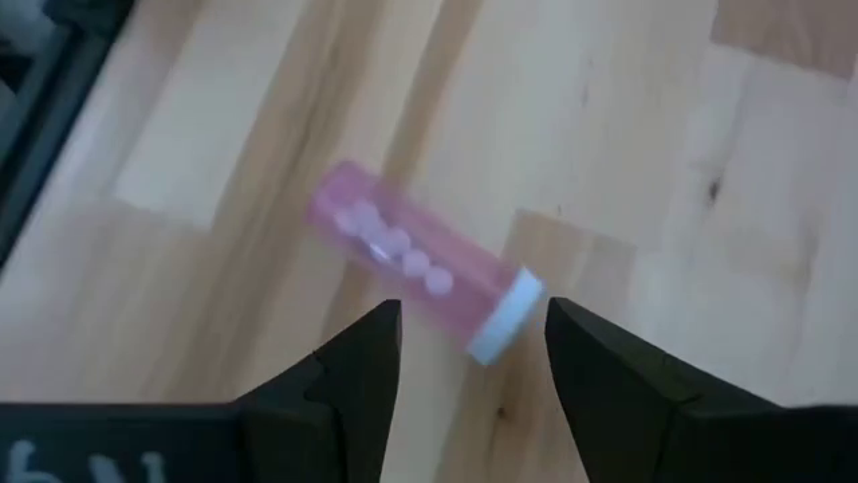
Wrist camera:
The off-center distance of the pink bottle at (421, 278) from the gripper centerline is 1.4 cm to the left.
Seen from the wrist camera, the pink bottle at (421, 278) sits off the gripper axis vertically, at 0.5 cm up.
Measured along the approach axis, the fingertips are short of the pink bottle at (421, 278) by 1.2 cm.
